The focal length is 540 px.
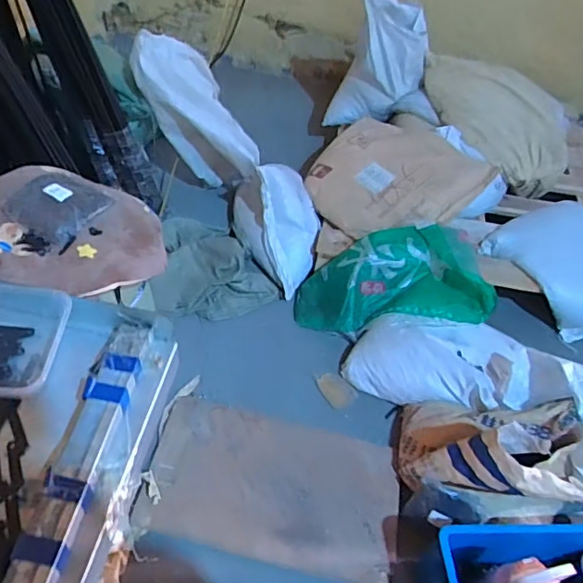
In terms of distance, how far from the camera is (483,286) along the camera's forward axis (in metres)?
1.565

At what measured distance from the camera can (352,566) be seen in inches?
45.88

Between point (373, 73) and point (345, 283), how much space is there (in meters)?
0.872

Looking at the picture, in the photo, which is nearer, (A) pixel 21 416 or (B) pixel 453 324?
(A) pixel 21 416

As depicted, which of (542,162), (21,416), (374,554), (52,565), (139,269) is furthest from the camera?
(542,162)

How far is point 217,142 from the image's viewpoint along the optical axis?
1782 mm

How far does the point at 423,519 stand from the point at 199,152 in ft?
4.247

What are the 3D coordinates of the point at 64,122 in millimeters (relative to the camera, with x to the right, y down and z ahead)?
(-741, -548, 1764)

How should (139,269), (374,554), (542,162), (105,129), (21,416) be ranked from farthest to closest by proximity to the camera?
(542,162)
(105,129)
(374,554)
(139,269)
(21,416)

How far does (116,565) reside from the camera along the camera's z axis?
1.039 m

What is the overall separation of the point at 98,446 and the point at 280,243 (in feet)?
4.328

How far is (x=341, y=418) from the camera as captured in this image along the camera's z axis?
145.0 cm

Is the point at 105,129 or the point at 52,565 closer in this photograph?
the point at 52,565

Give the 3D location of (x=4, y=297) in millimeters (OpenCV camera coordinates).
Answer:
(-271, 6, 498)

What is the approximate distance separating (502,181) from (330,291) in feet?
2.330

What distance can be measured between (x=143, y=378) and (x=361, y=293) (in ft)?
3.886

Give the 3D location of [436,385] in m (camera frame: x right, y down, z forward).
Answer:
(0.367, 0.241, 1.398)

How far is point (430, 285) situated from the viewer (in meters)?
1.632

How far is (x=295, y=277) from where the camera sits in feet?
5.591

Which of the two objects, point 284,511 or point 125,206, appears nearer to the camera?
point 125,206

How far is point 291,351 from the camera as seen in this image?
5.153 feet

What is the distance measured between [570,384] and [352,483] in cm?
56.7

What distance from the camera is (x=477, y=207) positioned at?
74.47 inches
